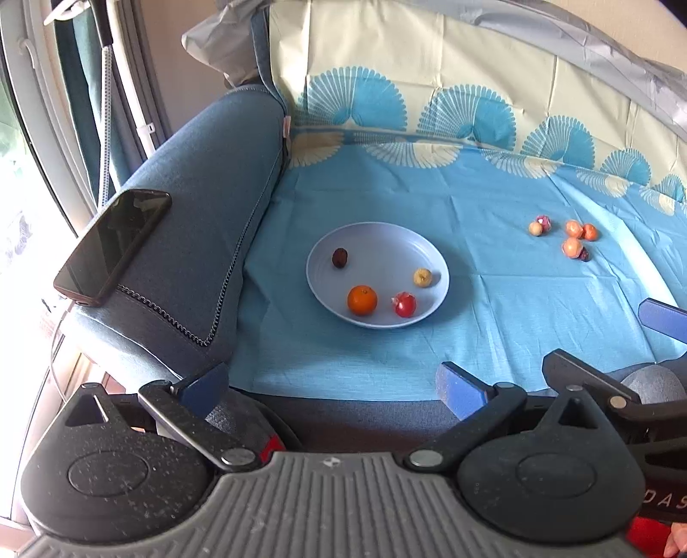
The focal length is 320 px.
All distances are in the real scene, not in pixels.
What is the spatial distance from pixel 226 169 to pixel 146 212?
6.78 inches

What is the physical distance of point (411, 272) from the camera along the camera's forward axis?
45.0 cm

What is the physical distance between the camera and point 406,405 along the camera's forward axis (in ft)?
1.08

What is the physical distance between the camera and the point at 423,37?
0.55 meters

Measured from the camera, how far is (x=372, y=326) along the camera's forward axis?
374 mm

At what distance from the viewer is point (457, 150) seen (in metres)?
0.69

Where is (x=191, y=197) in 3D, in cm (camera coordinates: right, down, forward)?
(-17.8, -11.1, 35.9)

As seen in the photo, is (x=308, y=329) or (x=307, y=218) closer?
(x=308, y=329)

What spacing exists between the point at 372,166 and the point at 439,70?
0.980 feet

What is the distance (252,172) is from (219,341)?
1.017 ft

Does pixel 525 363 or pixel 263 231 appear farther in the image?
pixel 263 231

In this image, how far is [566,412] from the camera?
0.237ft

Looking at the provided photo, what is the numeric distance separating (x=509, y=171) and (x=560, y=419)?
75.7cm

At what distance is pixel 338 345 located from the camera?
379 mm

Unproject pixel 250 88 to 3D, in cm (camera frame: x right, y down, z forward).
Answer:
(-20.4, -48.0, 64.7)

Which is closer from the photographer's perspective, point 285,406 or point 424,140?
point 285,406

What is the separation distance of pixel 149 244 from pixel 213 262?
92 mm

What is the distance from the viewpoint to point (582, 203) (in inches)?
22.68

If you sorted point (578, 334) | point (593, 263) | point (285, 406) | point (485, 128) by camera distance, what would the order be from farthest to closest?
point (485, 128)
point (593, 263)
point (578, 334)
point (285, 406)

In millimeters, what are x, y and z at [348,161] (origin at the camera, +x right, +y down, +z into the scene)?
(30, -282, 679)

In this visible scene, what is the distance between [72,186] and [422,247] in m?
1.10

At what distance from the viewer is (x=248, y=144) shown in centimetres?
51.4

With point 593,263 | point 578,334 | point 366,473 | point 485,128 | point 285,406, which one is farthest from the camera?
point 485,128
